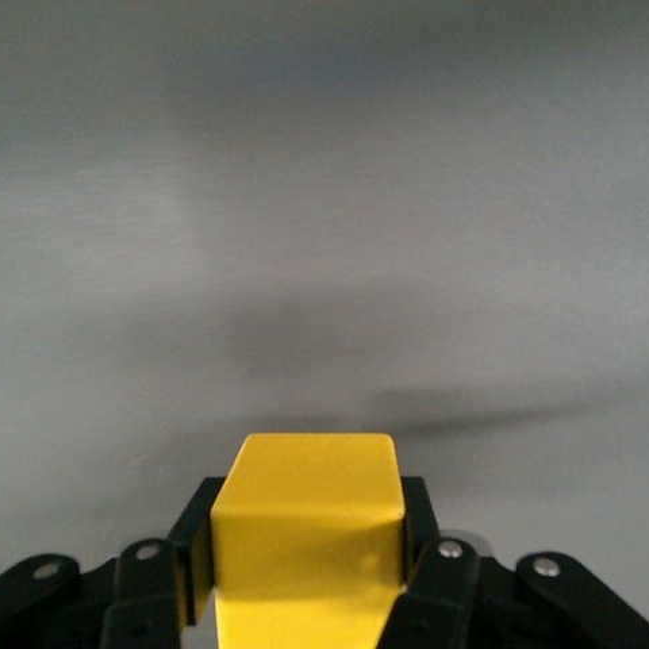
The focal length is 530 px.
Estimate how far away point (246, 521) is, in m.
0.127
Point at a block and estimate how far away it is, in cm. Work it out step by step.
Position in the image: (306, 522)
Edges: (212, 540), (402, 540)
Size in the image = 402 - 212 = 190 px
Physical size ~ 4.7 cm
Depth = focal length * physical size / size in the image = 530 * 4.7 / 190 = 13.1 cm
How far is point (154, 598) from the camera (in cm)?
9.4
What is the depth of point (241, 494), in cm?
13.3
